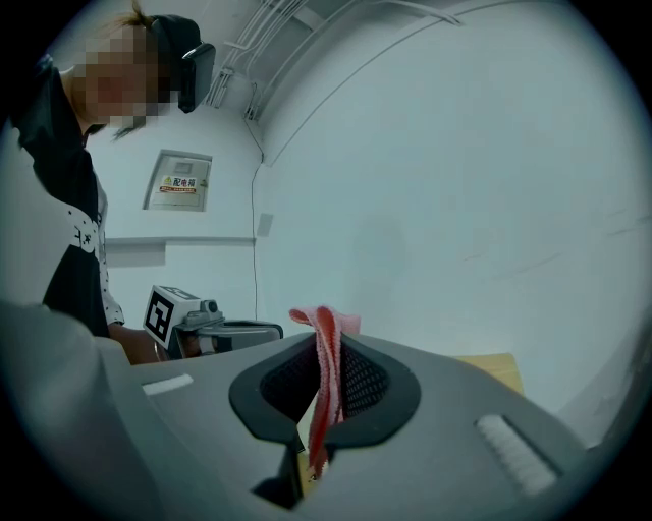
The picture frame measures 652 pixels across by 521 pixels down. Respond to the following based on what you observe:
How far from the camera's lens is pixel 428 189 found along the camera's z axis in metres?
0.42

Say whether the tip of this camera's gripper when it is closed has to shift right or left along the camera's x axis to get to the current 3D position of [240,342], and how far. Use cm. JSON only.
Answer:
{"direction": "left", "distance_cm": 9.7}

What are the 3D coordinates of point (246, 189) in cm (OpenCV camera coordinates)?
(-68.9, -57.1, 114.4)

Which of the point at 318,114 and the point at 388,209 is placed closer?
the point at 388,209

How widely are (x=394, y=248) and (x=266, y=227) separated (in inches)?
39.24

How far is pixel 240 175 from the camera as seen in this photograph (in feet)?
3.73

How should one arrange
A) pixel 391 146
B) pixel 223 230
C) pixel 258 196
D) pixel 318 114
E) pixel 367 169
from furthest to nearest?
pixel 258 196 → pixel 223 230 → pixel 318 114 → pixel 367 169 → pixel 391 146

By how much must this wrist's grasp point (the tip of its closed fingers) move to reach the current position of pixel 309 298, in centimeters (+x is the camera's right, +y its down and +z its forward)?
(-9.9, 18.2, 74.3)

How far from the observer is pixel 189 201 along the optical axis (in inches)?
34.01

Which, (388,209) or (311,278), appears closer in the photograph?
(388,209)

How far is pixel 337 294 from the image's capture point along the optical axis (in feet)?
2.31

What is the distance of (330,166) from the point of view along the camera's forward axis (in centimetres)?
70.8

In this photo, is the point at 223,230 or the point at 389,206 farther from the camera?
the point at 223,230

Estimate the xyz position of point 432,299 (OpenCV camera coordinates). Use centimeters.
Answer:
(33.3, 13.5, 42.5)

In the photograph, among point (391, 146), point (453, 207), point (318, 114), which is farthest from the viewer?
point (318, 114)

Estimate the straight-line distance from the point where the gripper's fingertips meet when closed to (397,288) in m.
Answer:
0.48

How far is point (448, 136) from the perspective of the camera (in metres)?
0.34

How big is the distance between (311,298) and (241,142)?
5.237 feet

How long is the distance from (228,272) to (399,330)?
1113mm

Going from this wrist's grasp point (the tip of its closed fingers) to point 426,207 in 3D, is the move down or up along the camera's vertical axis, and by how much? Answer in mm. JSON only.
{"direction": "up", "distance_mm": 215}

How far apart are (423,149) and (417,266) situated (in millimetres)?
405

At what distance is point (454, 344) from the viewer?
1.191 ft

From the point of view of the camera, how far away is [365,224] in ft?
1.96

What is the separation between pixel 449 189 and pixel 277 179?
1117mm

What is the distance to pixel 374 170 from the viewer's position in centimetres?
55.0

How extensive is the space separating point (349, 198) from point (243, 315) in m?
1.06

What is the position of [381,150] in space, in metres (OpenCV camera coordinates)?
(0.213, -0.427, 0.519)
